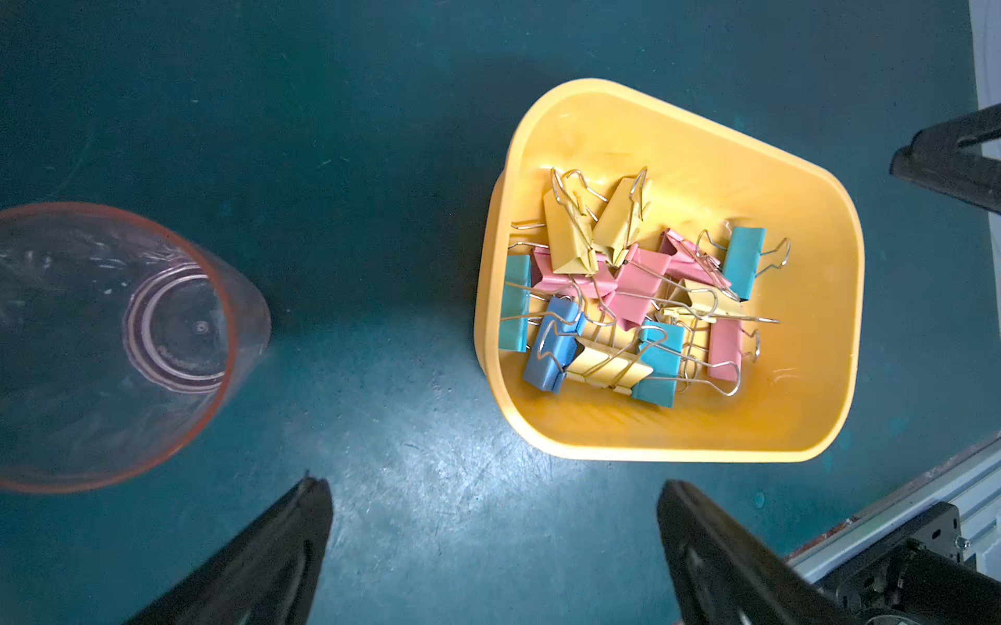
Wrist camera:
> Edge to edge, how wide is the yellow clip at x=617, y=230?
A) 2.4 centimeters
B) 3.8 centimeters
A)
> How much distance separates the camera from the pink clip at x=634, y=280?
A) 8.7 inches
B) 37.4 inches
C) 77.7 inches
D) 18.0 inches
A)
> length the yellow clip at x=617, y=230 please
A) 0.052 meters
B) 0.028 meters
A)
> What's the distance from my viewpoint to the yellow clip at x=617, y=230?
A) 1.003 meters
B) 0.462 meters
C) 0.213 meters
C)
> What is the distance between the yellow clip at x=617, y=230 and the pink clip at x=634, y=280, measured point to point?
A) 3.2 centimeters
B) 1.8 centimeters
A)
